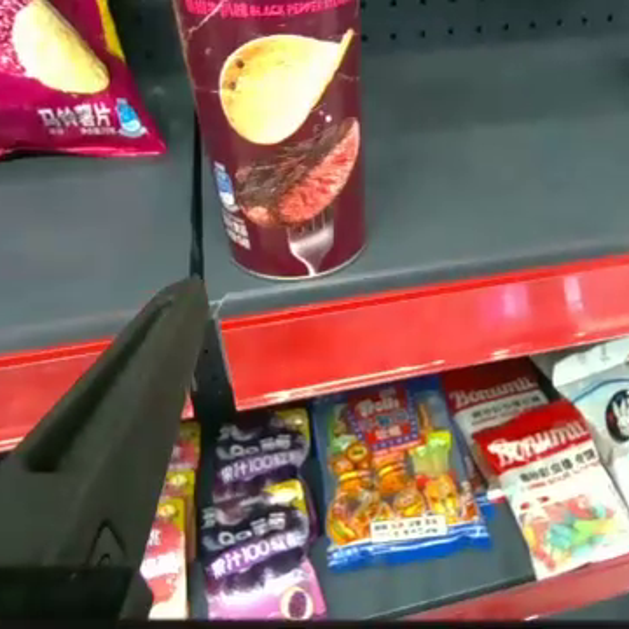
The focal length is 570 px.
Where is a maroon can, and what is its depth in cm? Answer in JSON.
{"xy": [271, 49], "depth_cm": 18.8}
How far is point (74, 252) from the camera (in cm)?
27.1
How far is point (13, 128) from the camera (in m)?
0.324
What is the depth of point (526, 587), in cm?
55.7
